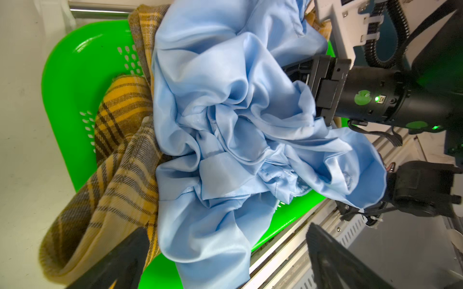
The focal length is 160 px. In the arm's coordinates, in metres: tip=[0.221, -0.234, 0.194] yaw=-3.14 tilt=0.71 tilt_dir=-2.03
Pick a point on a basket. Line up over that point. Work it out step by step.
Basket: at (67, 100)
Spot straight below the gripper: (189, 193)
Error right in the picture ≈ -0.124 m
Error up in the picture ≈ 0.094 m
Picture right, in the arm's axes = (cos(yaw), sin(yaw)) = (cos(-3.14), sin(-3.14)) = (-1.000, -0.002)
Picture up, in the arm's axes = (-sin(yaw), cos(yaw)) = (0.002, -1.000)
Move = error right × picture right + error up × picture up = -0.124 × (-1.000, -0.002) + 0.094 × (0.002, -1.000) = (0.124, -0.094) m
Goal = tip + move = (0.221, -0.234) + (0.124, -0.094) = (0.345, -0.328) m
Length of the move = √(0.124² + (-0.094)²) = 0.156 m
Lined up to begin with (within 0.02 m)? 0.156 ≥ 0.02, so no
